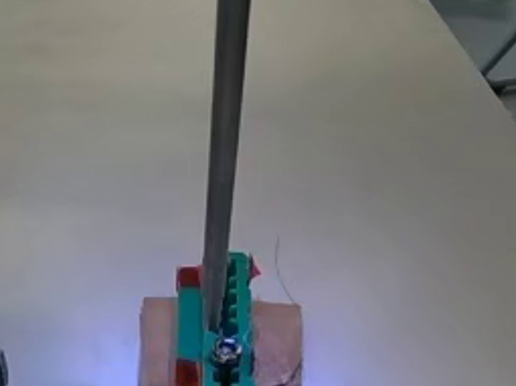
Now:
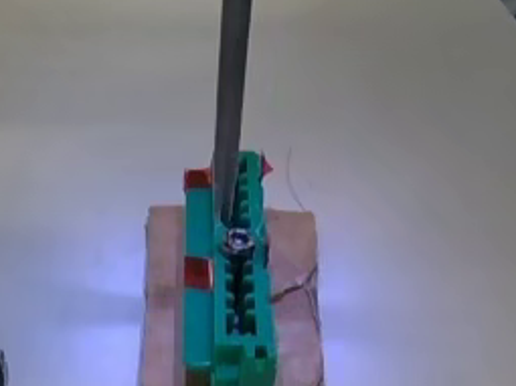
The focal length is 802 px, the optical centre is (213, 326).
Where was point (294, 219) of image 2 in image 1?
[281, 312]
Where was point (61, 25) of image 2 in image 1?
[62, 104]
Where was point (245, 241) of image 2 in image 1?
[233, 350]
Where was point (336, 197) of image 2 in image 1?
[321, 288]
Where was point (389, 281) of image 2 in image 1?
[369, 377]
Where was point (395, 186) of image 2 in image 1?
[377, 278]
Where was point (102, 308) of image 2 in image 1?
out of view
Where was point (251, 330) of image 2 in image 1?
out of view
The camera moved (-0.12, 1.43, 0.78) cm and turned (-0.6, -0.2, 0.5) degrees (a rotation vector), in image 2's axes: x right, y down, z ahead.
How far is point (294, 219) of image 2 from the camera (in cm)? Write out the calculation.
Match in image 1: (281, 312)
Lens distortion: small
With the camera's turn undone = (281, 312) rotated by (0.6, 0.2, -0.5) degrees = (284, 303)
Parallax in y = 303 − 219 = 84 px
Pixels from centre = 303 − 326 = -23 px
Depth = (focal length × move down − pixels from centre × move ahead) / parallax = (802 × 1.43 − (-23) × 0.78) / 84 = (1146.86 − (-17.94)) / 84 = 1164.8 / 84 = 13.9 cm
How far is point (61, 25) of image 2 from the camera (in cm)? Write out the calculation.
Match in image 1: (62, 104)
Lens distortion: small
With the camera's turn undone = (62, 104) rotated by (0.6, 0.2, -0.5) degrees = (62, 96)
Parallax in y = 96 − 25 = 71 px
Pixels from centre = 96 − 326 = -230 px
Depth = (focal length × move down − pixels from centre × move ahead) / parallax = (802 × 1.43 − (-230) × 0.78) / 71 = (1146.86 − (-179.4)) / 71 = 1326.26 / 71 = 18.7 cm
